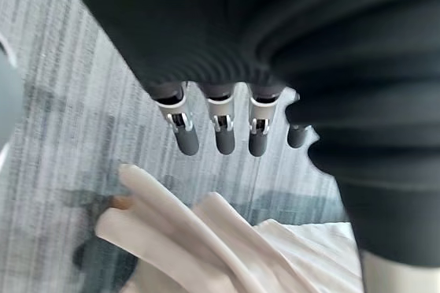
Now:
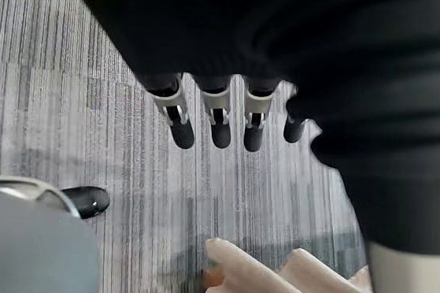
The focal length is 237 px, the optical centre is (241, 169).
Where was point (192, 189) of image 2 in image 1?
[116, 108]
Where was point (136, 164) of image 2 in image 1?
[49, 55]
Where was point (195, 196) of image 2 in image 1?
[118, 117]
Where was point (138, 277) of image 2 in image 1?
[31, 187]
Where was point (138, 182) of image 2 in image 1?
[47, 78]
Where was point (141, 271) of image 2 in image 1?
[35, 181]
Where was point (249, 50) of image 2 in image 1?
on the gripper
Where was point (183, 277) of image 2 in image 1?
[88, 198]
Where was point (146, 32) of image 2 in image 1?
on the gripper
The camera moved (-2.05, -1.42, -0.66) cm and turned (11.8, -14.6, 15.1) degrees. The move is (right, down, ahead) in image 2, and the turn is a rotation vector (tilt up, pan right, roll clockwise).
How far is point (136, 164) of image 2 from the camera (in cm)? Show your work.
Same point in image 1: (49, 55)
Lens distortion: small
Without the rotation = (49, 55) rotated by (-11.8, 14.6, -15.1) degrees = (127, 158)
Disparity in x = 127 - 136 = -9 px, too small to triangulate
Estimated depth ≈ 58.0 cm
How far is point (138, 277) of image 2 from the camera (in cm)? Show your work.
Same point in image 1: (31, 187)
Lens distortion: small
Without the rotation = (31, 187) rotated by (-11.8, 14.6, -15.1) degrees = (128, 272)
Disparity in x = 128 - 138 = -10 px
Pixels from centre = 128 - 241 = -113 px
Depth = (focal length × move right - pixels from centre × move ahead) / disparity = (237 × (-2.05) - (-113) × (-0.66)) / (-10) = (-485.85 - 74.58) / (-10) = -560.43 / (-10) = 56.0 cm
